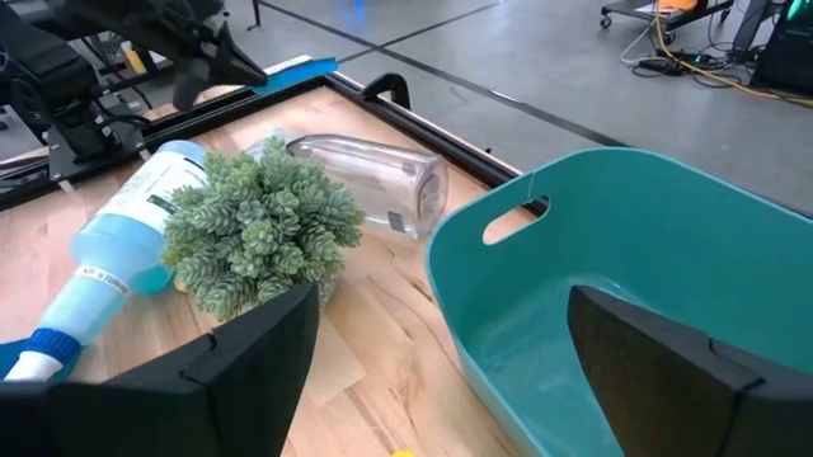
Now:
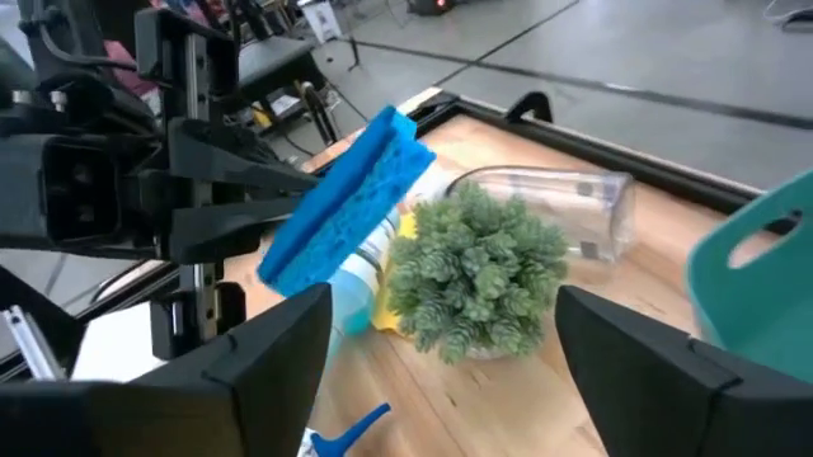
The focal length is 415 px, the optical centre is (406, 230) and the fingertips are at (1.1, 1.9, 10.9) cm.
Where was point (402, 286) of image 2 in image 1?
[172, 235]
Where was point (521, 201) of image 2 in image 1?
[318, 163]
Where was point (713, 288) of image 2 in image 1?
[462, 260]
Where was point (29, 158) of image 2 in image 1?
out of view
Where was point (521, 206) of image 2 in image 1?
[316, 168]
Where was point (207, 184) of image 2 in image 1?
out of view
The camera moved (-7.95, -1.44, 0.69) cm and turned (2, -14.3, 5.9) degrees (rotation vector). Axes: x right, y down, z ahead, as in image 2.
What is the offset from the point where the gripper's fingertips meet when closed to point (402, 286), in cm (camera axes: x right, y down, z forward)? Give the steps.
Same point in image 1: (172, 235)
Lens distortion: small
With the camera's turn undone = (172, 235) rotated by (-2, 14.3, -5.9) degrees = (296, 265)
Shift in x = 296 - 402 = -106 px
Pixels from centre = 296 - 406 = -110 px
Depth = (focal length * move right - pixels from centre * move ahead) / shift = (415 * (-7.95) - (-110) * 0.69) / (-106) = (-3299.25 - (-75.9)) / (-106) = -3223.35 / (-106) = 30.4 cm
Right of the camera = (x - centre x) * depth / focal length = (402 - 406) * 30.4 / 415 = -0.3 cm
Down from the camera = (y - centre y) * depth / focal length = (286 - 230) * 30.4 / 415 = 4.1 cm
From the fingertips = (right, down, depth) - fingertips = (-0.3, 4.1, 30.4) - (1.1, 1.9, 10.9) = (-1.4, 2.2, 19.5) cm
Between the fingers? no
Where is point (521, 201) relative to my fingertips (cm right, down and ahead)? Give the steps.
Same point in image 1: (318, 163)
Lens distortion: small
With the camera's turn undone = (318, 163) rotated by (-2, 14.3, -5.9) degrees = (417, 183)
Shift in x = 417 - 521 = -104 px
Pixels from centre = 417 - 406 = 11 px
Depth = (focal length * move right - pixels from centre * move ahead) / shift = (415 * (-7.95) - 11 * 0.69) / (-104) = (-3299.25 - 7.59) / (-104) = -3306.84 / (-104) = 31.8 cm
Right of the camera = (x - centre x) * depth / focal length = (521 - 406) * 31.8 / 415 = 8.8 cm
Down from the camera = (y - centre y) * depth / focal length = (201 - 230) * 31.8 / 415 = -2.2 cm
From the fingertips = (right, down, depth) - fingertips = (8.8, -2.2, 31.8) - (1.1, 1.9, 10.9) = (7.7, -4.1, 20.9) cm
Between the fingers? no
